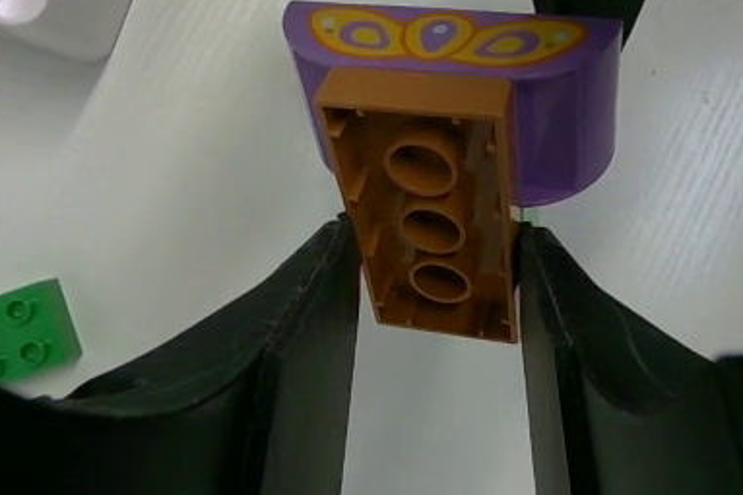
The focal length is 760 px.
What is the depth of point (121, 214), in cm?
30.0
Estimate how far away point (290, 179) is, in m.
0.310
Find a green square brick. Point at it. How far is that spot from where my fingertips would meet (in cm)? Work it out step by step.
Where the fingertips would meet: pixel (440, 241), depth: about 14.9 cm
Green square brick: pixel (16, 334), depth: about 27.5 cm
Ahead = object depth - fingertip depth = 27.5 - 14.9 = 12.6 cm
Right of the fingertips: about -16.0 cm
Down from the fingertips: about 5.0 cm
Distance = sqrt(ahead^2 + right^2 + down^2) = sqrt(12.6^2 + (-16.0)^2 + 5.0^2) = 21.0 cm
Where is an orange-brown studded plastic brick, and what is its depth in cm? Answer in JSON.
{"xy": [421, 154], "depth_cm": 13.5}
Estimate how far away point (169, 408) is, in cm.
6.0
